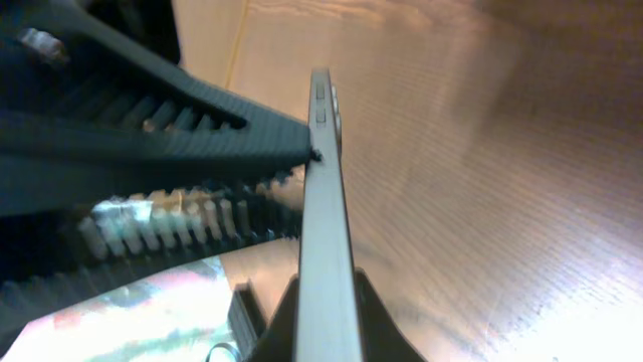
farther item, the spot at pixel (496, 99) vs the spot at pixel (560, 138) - the spot at pixel (496, 99)
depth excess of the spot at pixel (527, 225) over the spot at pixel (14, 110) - 11cm
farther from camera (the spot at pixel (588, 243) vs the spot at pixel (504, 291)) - the spot at pixel (504, 291)
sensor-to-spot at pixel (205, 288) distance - 91cm
